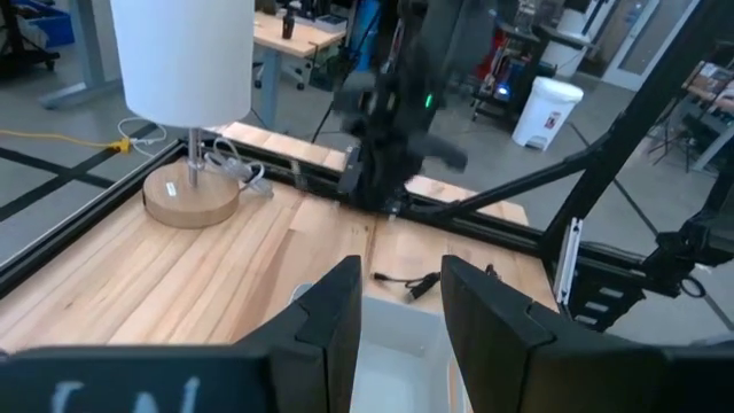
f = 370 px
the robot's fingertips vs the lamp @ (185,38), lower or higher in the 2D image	Lower.
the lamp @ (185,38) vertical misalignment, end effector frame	Up: 0.09 m.
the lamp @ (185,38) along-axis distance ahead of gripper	0.35 m.
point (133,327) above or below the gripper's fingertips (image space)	Below.
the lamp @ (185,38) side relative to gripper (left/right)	Left.
